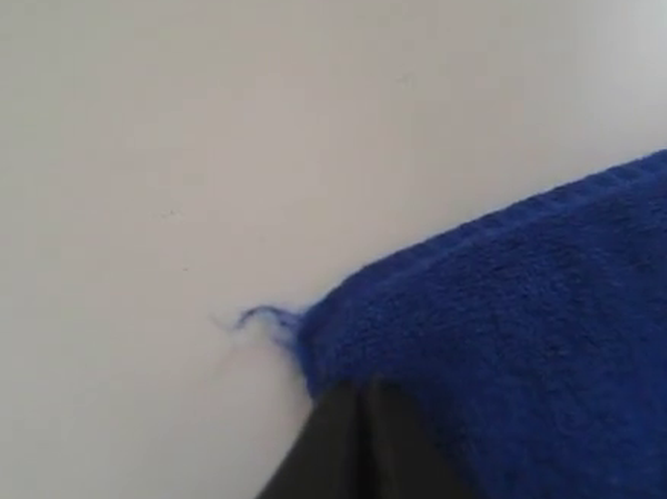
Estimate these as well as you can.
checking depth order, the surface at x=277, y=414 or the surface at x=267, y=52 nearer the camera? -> the surface at x=277, y=414
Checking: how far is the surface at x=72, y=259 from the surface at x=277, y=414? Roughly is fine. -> 0.06 metres
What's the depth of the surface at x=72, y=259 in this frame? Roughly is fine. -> 0.17 metres
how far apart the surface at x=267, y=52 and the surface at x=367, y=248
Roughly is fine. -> 0.06 metres
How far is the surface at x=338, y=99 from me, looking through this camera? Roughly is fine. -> 0.19 metres
